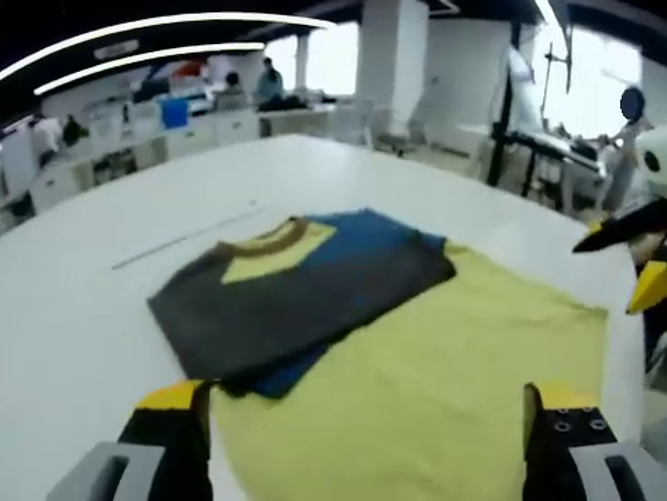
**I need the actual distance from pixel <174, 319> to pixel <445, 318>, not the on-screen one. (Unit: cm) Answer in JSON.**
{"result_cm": 25.3}

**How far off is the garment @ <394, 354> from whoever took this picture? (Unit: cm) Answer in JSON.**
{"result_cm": 21.5}

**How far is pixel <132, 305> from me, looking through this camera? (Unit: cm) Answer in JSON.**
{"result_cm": 25.9}

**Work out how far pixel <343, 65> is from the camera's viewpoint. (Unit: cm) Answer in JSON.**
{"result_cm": 466.9}

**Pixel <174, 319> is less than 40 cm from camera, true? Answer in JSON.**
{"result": true}

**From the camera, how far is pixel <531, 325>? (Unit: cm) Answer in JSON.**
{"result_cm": 23.2}

